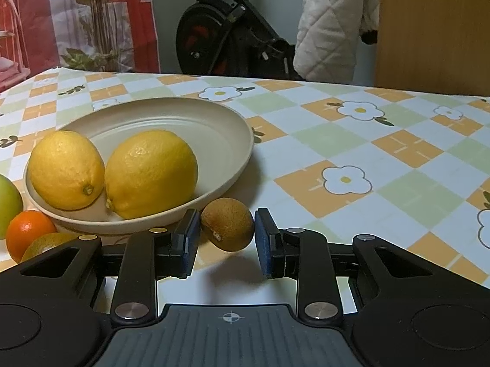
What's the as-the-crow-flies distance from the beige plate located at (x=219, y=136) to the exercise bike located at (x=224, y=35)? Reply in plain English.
Roughly 101.7 cm in a straight line.

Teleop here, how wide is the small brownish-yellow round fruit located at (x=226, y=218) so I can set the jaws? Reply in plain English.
That'd be about 2.5 cm.

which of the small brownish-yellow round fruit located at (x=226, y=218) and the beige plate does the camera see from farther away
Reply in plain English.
The beige plate is further.

